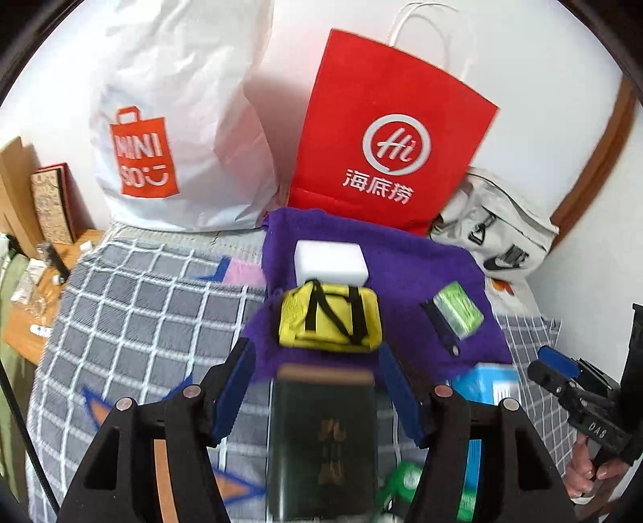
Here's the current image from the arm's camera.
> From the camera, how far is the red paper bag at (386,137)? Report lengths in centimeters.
About 24.9 cm
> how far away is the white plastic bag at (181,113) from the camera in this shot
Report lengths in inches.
About 5.7 in
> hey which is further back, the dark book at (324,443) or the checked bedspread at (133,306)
The checked bedspread
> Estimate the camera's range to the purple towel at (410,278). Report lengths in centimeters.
About 34.4 cm
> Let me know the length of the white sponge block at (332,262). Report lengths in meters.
About 0.083 m
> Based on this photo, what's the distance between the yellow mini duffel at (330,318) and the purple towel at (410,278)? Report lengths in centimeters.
About 16.4 cm
